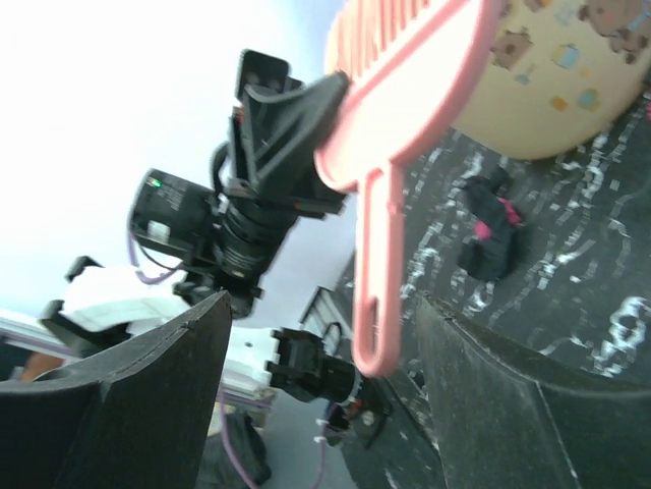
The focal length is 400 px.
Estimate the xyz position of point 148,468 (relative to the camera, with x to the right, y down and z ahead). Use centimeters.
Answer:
(-3.6, 4.4, 7.9)

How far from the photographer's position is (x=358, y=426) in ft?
1.833

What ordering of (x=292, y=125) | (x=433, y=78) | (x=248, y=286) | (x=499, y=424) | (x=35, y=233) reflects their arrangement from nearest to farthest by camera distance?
(x=499, y=424) → (x=433, y=78) → (x=292, y=125) → (x=248, y=286) → (x=35, y=233)

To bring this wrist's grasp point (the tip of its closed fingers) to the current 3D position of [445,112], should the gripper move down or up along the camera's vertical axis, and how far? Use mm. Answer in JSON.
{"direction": "up", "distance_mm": 65}

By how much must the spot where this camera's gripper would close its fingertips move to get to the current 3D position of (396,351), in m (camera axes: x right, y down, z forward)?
(0.026, 0.016, -0.011)

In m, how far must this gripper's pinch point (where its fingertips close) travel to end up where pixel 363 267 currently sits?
0.020

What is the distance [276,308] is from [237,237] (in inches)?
23.14

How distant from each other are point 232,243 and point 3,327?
577mm

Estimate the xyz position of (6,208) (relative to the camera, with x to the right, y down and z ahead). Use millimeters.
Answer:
(-522, -66, 644)

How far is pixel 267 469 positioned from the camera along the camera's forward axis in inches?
29.13

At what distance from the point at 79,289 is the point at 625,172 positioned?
579 millimetres

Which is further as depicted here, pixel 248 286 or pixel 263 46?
pixel 263 46

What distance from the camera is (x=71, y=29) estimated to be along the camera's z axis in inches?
23.28

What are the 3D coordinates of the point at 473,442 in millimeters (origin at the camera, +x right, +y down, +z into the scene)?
(33, 44, 89)

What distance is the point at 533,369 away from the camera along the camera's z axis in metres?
0.077

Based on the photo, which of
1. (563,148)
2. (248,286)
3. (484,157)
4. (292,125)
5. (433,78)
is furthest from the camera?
(484,157)

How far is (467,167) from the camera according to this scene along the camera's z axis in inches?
23.09

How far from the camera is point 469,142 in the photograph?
1.997 feet

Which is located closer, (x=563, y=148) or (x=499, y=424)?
(x=499, y=424)

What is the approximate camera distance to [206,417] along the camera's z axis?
11.9 cm

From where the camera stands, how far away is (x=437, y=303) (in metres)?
0.127

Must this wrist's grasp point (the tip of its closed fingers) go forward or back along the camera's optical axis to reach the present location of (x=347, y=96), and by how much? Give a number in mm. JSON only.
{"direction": "forward", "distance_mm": 47}

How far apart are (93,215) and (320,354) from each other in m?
0.461

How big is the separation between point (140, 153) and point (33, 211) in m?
0.198

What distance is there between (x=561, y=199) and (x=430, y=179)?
0.271m

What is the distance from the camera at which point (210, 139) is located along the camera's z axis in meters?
0.735

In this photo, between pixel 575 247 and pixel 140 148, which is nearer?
pixel 575 247
